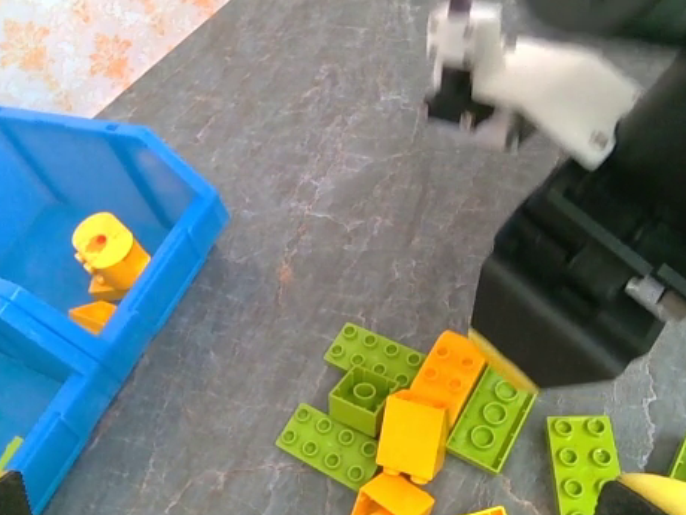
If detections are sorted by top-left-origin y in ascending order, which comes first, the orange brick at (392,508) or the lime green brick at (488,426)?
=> the lime green brick
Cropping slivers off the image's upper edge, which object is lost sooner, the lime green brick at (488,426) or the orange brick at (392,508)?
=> the lime green brick
